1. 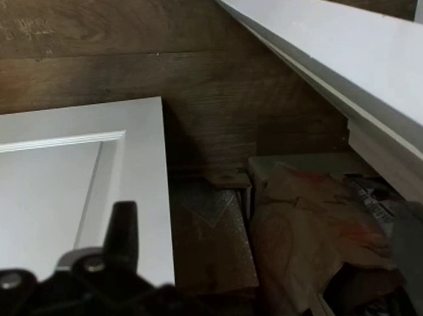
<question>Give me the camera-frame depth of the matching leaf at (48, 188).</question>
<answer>705 mm.</answer>
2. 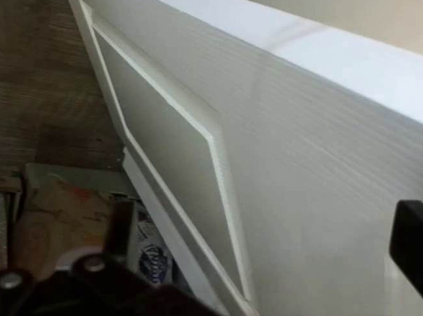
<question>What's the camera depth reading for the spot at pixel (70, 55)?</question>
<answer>1141 mm.</answer>
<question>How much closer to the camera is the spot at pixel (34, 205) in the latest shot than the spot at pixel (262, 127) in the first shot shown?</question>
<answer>161 mm.</answer>
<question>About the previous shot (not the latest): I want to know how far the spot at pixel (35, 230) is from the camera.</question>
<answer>587 mm.</answer>
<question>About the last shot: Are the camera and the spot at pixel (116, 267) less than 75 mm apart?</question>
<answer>No.</answer>
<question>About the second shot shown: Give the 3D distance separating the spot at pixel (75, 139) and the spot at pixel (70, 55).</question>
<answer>225 mm.</answer>
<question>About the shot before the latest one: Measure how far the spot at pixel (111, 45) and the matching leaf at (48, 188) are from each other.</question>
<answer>482 mm.</answer>
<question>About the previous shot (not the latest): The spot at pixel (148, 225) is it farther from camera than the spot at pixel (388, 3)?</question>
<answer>No.</answer>
